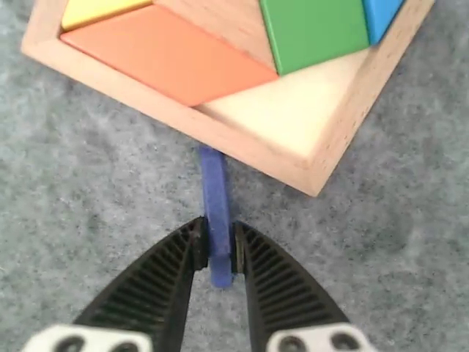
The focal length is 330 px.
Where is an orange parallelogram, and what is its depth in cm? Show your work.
Location: (164, 56)
Edge pixels: (153, 88), (187, 21)
Span in the image = √((187 − 153)² + (88 − 21)²) = 75 px
Real span ≈ 2.7 cm
Depth = focal length × real span ÷ span in the image = 330 × 2.7 ÷ 75 = 11.9 cm
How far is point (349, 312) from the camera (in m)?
0.16
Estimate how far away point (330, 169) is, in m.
0.14
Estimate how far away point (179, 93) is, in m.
0.13
